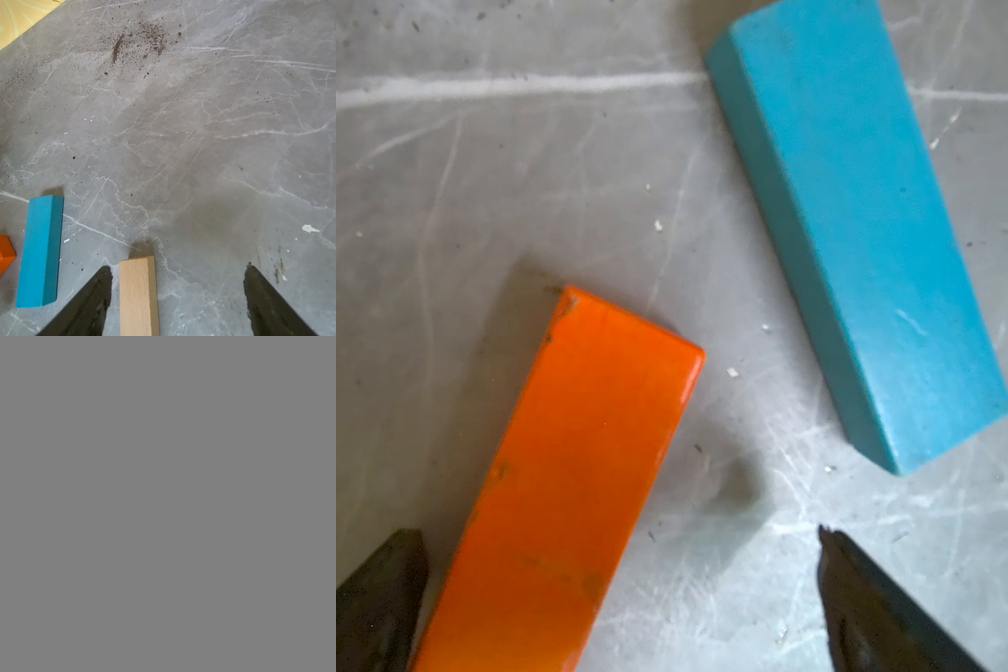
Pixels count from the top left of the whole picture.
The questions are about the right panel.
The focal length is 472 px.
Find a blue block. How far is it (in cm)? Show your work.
Location: (855, 218)
Endpoints: (780, 0), (940, 455)
Apparent size = √((940 − 780)² + (455 − 0)²) = 482 px
Real size ≈ 8.9 cm
Distance = focal length × real size / apparent size = 472 × 8.9 / 482 = 8.7 cm
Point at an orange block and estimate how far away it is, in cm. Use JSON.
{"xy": [562, 503], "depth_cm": 8.6}
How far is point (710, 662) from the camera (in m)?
0.11
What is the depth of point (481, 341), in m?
0.10
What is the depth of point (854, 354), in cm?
9.3
